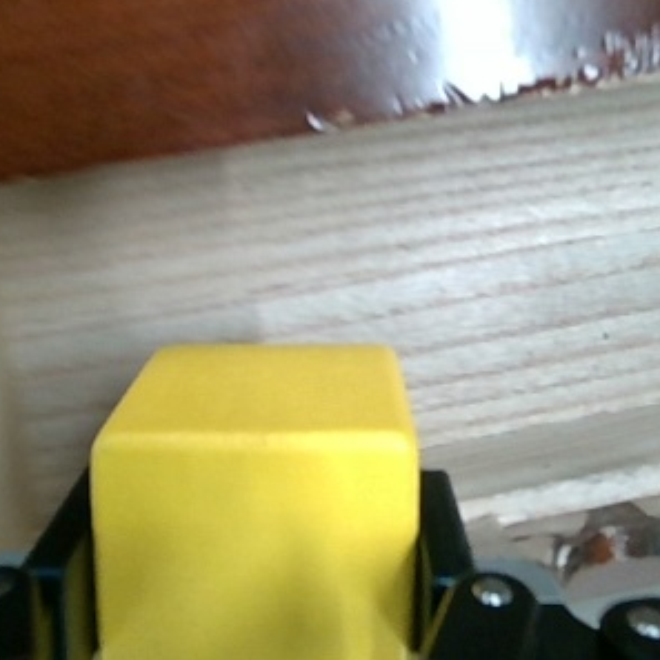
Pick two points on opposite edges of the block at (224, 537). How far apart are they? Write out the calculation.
True size ≈ 5.0 cm
Opposite edges: (94, 537), (416, 537)
Size in pixels = 416 - 94 = 322 px
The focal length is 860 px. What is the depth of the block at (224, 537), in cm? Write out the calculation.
Distance from the camera = focal length * true size / size in pixels = 860 * 5.0 / 322 = 13.4 cm
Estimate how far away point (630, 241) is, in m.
0.268
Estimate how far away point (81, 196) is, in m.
0.251
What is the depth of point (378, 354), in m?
0.172
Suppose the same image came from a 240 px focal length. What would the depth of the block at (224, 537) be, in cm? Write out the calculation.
Distance from the camera = focal length * true size / size in pixels = 240 * 5.0 / 322 = 3.7 cm
